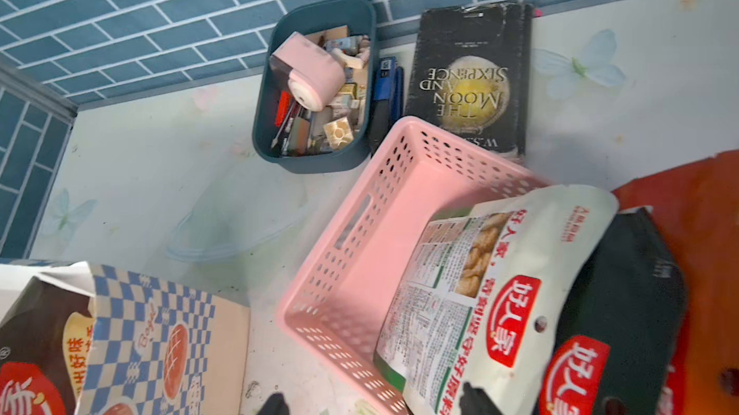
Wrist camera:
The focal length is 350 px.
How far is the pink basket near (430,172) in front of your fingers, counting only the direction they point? around 0.364 m
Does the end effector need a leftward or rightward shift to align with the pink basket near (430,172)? right
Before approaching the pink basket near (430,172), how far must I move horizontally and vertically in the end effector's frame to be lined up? right: 0.079 m / down: 0.081 m
